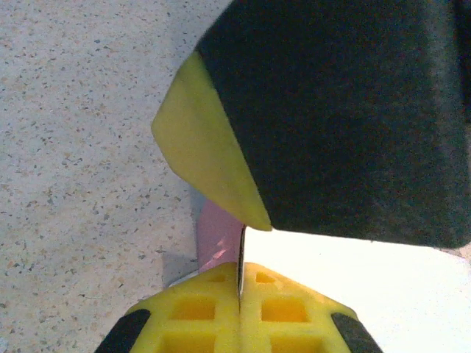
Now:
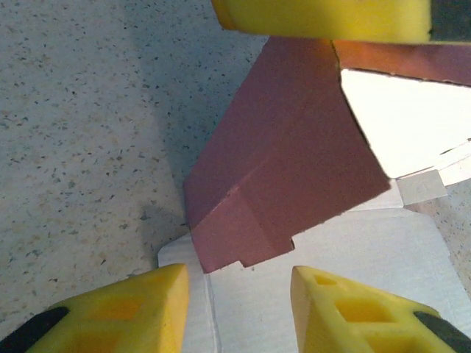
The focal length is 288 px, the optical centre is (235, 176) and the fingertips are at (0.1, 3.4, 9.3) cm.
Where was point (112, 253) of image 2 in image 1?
[129, 279]
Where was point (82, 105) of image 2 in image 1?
[125, 148]
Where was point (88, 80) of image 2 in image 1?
[132, 126]
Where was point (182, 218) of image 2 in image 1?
[192, 254]
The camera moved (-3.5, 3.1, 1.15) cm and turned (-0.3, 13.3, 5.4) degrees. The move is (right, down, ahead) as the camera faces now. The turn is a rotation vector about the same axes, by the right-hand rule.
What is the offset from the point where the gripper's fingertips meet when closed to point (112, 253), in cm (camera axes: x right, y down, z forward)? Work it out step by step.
Match in image 1: (129, 279)
Lens distortion: small
With the camera's turn undone = (129, 279) rotated by (0.3, -13.3, -5.4) degrees = (57, 304)
Disparity in x = 57 - 112 = -55 px
Pixels from centre = 57 - 235 = -178 px
Depth = (focal length · move right - pixels from centre · move ahead) / disparity = (288 · (-3.5) - (-178) · 1.15) / (-55) = (-1008 - (-204.7)) / (-55) = -803.3 / (-55) = 14.6 cm
Right of the camera = (x - centre x) · depth / focal length = (112 - 235) · 14.6 / 288 = -6.2 cm
Down from the camera = (y - centre y) · depth / focal length = (253 - 176) · 14.6 / 288 = 3.9 cm
From the fingertips = (right, down, depth) - fingertips = (-6.2, 3.9, 14.6) - (0.1, 3.4, 9.3) = (-6.3, 0.5, 5.3) cm
Would the fingertips close on that exact spot? no
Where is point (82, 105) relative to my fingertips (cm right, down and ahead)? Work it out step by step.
Match in image 1: (125, 148)
Lens distortion: small
With the camera's turn undone = (125, 148) rotated by (0.3, -13.3, -5.4) degrees = (37, 158)
Disparity in y = 158 - 105 = 53 px
Pixels from centre = 158 - 176 = -18 px
Depth = (focal length · move down - pixels from centre · move ahead) / disparity = (288 · 3.1 - (-18) · 1.15) / 53 = (892.8 - (-20.7)) / 53 = 913.5 / 53 = 17.2 cm
Right of the camera = (x - centre x) · depth / focal length = (82 - 235) · 17.2 / 288 = -9.1 cm
Down from the camera = (y - centre y) · depth / focal length = (105 - 176) · 17.2 / 288 = -4.2 cm
From the fingertips = (right, down, depth) - fingertips = (-9.1, -4.2, 17.2) - (0.1, 3.4, 9.3) = (-9.2, -7.6, 7.9) cm
Would the fingertips close on that exact spot? no
